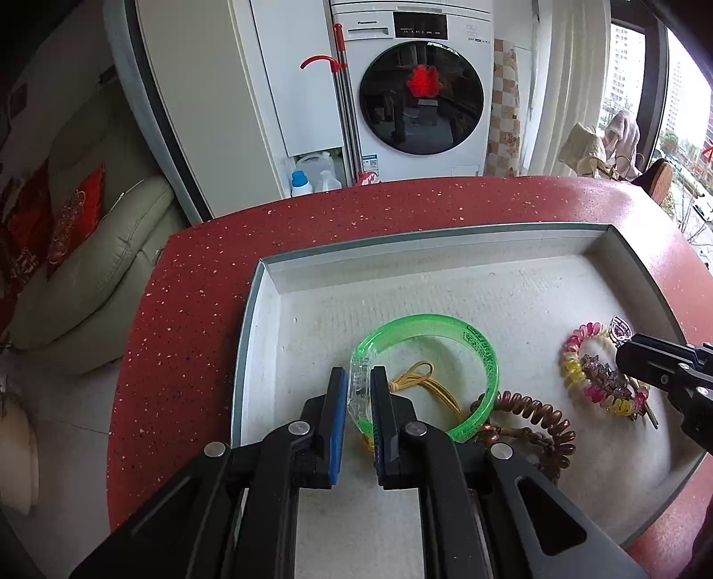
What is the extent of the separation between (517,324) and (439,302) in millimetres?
54

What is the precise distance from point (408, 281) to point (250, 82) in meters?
0.716

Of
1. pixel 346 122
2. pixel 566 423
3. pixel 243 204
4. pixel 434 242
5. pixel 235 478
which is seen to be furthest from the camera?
pixel 243 204

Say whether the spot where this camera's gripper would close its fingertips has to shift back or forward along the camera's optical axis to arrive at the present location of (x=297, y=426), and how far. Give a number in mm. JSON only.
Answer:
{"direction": "back", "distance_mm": 51}

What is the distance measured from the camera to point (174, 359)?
174 mm

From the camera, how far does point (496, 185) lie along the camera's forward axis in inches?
10.24

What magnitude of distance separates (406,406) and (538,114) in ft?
4.931

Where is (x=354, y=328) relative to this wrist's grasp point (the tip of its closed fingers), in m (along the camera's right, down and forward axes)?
(-0.003, -0.020, 0.038)

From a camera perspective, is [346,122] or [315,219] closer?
[315,219]

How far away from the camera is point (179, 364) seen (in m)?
0.171

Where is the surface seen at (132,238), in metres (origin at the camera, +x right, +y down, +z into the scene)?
(-0.555, -0.160, 0.487)

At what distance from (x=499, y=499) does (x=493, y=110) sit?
1338mm

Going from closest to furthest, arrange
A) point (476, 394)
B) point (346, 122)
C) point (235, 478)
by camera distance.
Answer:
1. point (235, 478)
2. point (476, 394)
3. point (346, 122)

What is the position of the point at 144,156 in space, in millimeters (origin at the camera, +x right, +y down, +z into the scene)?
(-797, -550, 669)

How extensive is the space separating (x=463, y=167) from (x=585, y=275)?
1108mm

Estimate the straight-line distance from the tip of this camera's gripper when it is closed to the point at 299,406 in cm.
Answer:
4.1

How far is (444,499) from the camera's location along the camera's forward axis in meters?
0.050

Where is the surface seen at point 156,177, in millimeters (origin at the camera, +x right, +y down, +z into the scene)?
(-684, -430, 664)

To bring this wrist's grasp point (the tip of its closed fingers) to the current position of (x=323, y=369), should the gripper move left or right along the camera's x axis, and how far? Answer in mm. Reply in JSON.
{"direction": "left", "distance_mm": 21}

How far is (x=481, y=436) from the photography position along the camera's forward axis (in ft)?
0.367

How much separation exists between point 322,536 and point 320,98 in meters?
1.132

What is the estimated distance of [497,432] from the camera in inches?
4.38

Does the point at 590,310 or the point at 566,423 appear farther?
the point at 590,310

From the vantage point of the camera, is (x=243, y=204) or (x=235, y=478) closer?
(x=235, y=478)

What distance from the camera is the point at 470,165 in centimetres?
105.6

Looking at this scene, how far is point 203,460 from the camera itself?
6.0 centimetres

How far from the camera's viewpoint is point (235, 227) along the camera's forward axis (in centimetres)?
26.2
